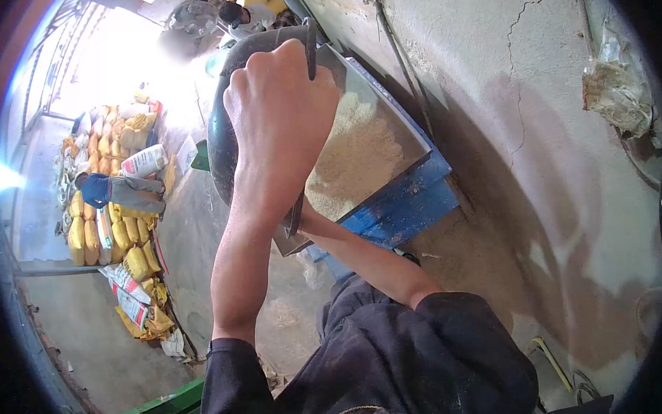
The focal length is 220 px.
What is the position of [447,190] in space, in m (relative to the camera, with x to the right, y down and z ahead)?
(0.374, -0.054, 0.650)

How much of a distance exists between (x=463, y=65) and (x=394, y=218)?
21.88 inches

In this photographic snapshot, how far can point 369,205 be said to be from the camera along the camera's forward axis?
75.3 cm

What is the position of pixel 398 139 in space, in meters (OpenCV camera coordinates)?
(0.180, -0.184, 0.563)

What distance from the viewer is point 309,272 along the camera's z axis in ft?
5.57

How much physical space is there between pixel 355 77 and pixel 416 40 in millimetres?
311

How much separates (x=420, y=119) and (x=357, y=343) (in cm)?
117.6

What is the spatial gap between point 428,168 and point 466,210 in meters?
0.83

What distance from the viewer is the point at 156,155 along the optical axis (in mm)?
2592

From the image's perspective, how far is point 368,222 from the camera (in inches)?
29.74

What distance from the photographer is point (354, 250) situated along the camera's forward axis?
405mm

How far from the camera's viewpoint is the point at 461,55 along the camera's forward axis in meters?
0.44

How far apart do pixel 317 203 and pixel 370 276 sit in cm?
25.9

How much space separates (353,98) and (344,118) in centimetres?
7.2

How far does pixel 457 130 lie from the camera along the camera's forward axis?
2.958 ft

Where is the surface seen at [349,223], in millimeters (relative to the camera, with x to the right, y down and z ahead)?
(65, 59, 781)

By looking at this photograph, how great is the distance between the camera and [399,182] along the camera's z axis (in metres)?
0.71

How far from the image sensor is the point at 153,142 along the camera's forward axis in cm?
278.8
